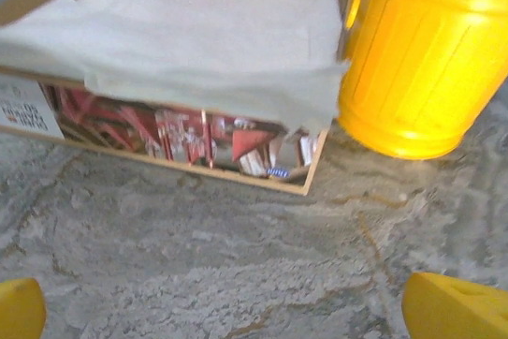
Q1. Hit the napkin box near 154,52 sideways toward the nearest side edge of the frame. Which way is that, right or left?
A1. Left

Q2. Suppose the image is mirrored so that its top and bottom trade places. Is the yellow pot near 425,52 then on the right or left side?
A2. Right

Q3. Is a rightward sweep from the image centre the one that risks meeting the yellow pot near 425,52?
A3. Yes

